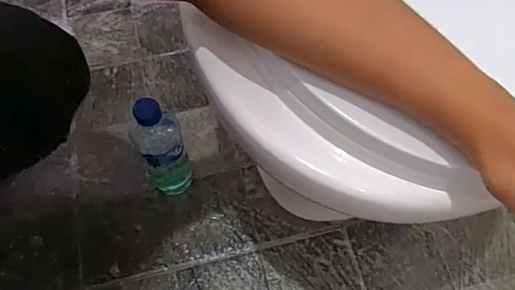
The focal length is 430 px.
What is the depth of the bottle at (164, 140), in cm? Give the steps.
Opposite edges: (139, 98), (182, 193)
Real size ≈ 14.7 cm
Size in pixels = √((182 - 139)² + (193 - 98)²) = 104 px
Depth = focal length · real size / size in pixels = 430 · 14.7 / 104 = 60.8 cm
